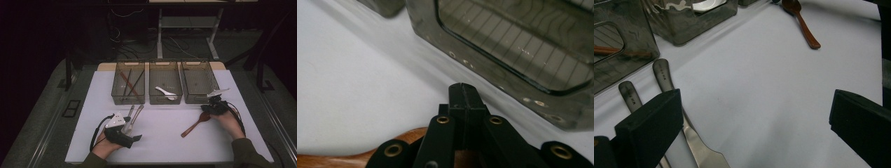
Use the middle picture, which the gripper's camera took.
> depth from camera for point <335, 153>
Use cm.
10.5 cm
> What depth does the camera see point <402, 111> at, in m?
0.114 m
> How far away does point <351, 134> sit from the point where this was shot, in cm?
10.9 cm
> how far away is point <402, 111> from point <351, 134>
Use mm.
39 mm
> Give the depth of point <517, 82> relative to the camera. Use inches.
3.8 in
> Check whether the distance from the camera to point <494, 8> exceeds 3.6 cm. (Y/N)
Y
